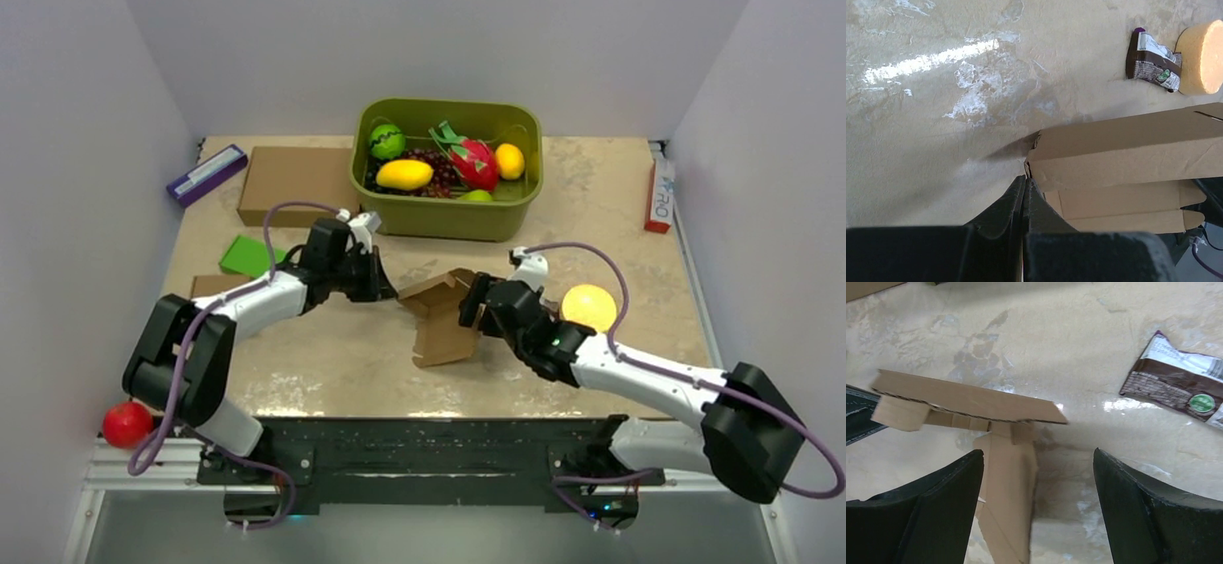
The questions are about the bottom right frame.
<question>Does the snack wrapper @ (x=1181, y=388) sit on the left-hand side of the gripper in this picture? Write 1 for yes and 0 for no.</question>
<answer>0</answer>
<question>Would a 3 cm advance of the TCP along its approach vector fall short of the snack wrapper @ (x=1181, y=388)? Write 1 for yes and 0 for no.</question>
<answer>1</answer>
